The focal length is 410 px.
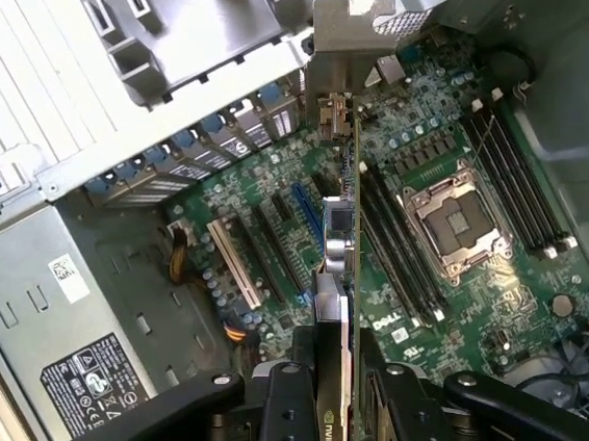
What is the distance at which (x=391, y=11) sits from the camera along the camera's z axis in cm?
21.5

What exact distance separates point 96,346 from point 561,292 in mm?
385

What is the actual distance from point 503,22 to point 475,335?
10.55 inches

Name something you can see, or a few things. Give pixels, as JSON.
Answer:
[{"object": "gpu", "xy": [351, 260]}]

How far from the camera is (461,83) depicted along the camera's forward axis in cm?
36.1

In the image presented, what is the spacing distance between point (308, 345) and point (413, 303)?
0.820 feet

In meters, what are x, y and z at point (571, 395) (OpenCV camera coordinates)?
(0.259, 0.164, 0.376)

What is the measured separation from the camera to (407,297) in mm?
370

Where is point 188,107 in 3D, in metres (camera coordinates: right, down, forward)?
(-0.057, -0.061, 0.224)

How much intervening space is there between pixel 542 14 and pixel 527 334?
272 millimetres

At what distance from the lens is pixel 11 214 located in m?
0.23

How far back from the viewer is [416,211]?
1.206ft

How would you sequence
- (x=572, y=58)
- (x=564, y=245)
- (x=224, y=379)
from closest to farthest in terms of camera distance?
(x=224, y=379) < (x=572, y=58) < (x=564, y=245)

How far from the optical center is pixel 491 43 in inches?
13.42

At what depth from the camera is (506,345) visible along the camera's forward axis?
36.7 centimetres

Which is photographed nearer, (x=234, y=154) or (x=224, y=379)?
(x=224, y=379)

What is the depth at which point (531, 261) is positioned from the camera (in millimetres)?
371

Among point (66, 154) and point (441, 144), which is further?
point (66, 154)
